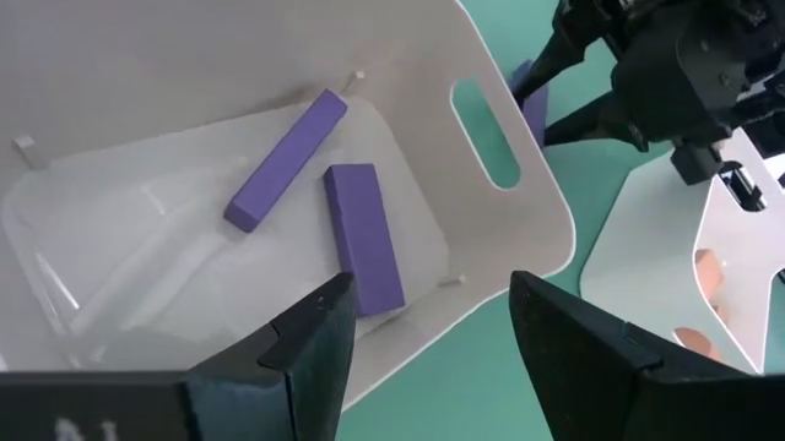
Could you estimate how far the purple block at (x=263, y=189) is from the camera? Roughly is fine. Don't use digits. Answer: sixteen centimetres
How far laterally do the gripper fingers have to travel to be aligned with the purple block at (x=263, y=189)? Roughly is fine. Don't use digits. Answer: left six centimetres
